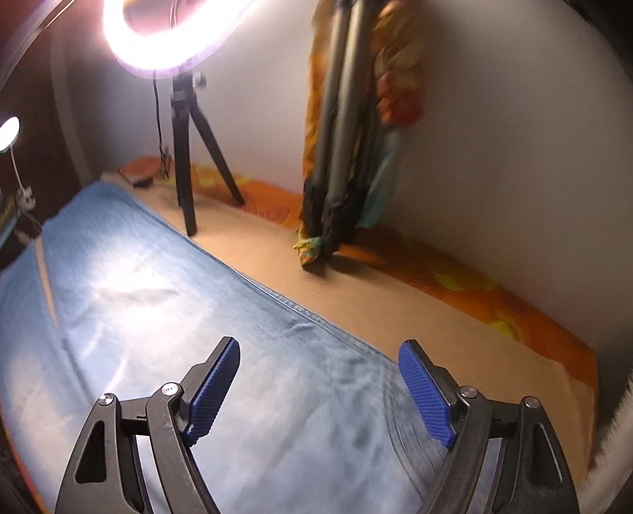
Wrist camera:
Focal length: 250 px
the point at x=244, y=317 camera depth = 8 inches
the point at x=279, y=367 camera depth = 7 inches
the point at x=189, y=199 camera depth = 11 inches
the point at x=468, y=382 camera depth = 7 inches
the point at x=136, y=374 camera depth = 6 inches
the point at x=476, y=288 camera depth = 10 inches
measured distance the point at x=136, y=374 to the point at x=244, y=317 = 5 inches
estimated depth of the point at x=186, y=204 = 11 inches
